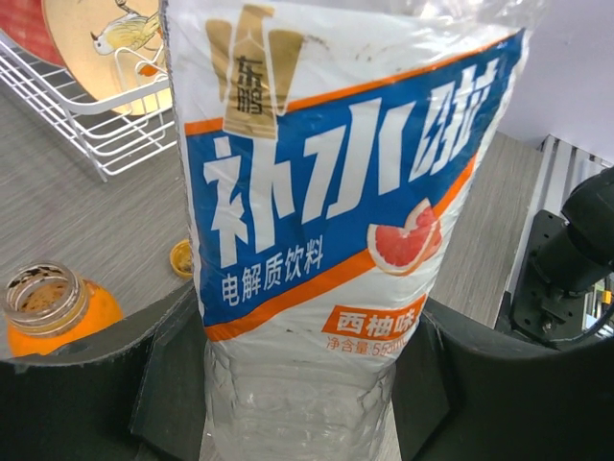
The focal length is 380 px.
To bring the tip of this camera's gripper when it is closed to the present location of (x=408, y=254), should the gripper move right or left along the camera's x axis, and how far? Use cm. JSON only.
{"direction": "right", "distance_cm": 2.2}

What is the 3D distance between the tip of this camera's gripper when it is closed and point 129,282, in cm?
24.6

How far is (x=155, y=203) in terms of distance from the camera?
396 millimetres

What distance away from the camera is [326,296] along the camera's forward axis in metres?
0.08

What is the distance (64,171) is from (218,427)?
0.39 metres

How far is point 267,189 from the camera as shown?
64 millimetres

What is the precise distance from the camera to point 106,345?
0.250 ft

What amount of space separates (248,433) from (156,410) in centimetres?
3.2

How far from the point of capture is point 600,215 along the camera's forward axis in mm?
332

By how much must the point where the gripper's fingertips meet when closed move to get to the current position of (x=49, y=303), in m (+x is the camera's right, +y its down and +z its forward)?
(-0.141, 0.021, 0.059)

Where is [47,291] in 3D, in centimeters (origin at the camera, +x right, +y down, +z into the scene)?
(-14.8, 3.3, 21.2)

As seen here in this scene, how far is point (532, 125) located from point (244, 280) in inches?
27.72

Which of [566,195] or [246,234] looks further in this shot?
[566,195]

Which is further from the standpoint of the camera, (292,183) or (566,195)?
(566,195)

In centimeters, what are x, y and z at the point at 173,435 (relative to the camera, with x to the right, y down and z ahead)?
(-3.4, 5.1, 9.3)

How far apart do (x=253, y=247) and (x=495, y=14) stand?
52mm

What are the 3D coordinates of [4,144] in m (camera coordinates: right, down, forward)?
(-0.331, -0.096, 0.406)

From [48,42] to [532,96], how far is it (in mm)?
683

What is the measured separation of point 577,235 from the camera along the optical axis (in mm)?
376

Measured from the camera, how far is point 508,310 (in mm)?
397

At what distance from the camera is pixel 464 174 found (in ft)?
0.21

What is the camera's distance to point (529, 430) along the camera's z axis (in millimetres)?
56

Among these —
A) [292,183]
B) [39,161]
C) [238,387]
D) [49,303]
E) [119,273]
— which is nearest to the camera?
[292,183]

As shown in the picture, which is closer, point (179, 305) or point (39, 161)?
point (179, 305)

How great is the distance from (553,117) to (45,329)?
0.72 metres

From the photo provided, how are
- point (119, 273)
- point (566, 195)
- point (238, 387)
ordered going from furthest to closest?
point (566, 195), point (119, 273), point (238, 387)

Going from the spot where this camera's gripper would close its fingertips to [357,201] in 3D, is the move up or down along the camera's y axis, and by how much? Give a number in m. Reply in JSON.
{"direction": "up", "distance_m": 0.023}
